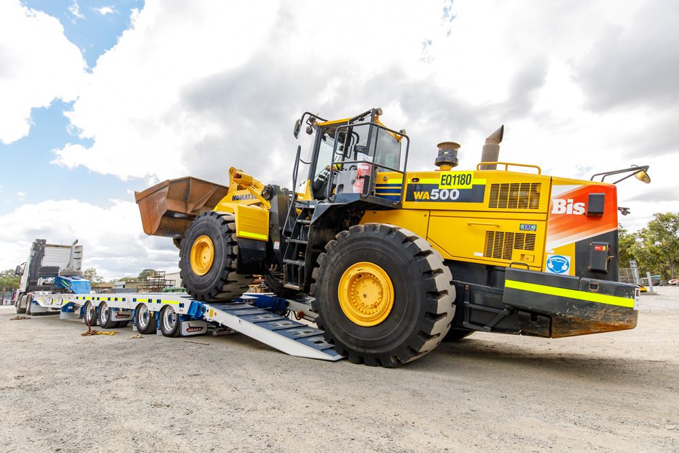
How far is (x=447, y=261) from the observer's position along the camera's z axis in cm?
560

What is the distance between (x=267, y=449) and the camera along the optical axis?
2.76 meters

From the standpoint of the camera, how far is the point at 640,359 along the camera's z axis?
621 centimetres

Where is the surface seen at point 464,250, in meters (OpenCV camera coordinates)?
(1.66, 0.33, 5.43)

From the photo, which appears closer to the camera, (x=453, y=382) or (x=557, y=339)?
(x=453, y=382)

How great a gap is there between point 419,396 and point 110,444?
264 centimetres

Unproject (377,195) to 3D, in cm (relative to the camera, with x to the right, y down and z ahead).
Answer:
(57, -47, 619)

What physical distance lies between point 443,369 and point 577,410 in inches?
71.1

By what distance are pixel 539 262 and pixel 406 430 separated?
288 centimetres

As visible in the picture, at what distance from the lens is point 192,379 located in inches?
177

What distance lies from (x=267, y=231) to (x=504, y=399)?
4837mm

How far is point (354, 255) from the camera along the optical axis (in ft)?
17.6

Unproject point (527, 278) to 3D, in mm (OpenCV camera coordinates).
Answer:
(2135, 595, 4645)

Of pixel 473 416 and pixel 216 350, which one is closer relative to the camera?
pixel 473 416

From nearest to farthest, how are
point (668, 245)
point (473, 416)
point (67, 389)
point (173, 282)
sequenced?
1. point (473, 416)
2. point (67, 389)
3. point (173, 282)
4. point (668, 245)

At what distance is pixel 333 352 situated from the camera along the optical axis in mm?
5516

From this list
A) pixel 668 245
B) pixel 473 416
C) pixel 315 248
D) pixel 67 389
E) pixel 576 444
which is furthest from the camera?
pixel 668 245

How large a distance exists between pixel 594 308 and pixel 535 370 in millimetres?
1495

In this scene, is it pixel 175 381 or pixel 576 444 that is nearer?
pixel 576 444

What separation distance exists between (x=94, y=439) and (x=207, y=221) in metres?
4.92

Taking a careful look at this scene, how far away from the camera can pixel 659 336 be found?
26.9 feet

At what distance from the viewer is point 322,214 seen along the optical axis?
6.15 meters

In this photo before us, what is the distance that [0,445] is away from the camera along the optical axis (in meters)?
2.86
